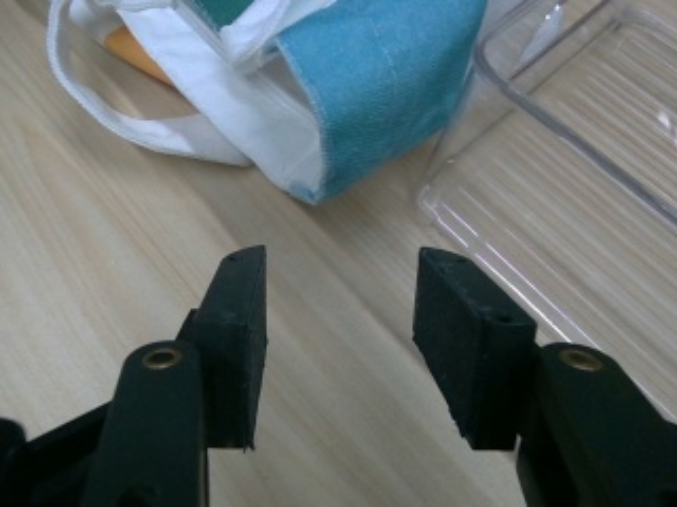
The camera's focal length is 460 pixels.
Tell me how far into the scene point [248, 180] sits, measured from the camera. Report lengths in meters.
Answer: 0.181
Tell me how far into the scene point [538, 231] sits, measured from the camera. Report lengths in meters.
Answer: 0.182
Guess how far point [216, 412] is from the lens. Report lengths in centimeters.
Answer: 7.4
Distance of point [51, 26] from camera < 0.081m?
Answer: No.
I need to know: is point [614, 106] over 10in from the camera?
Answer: No.
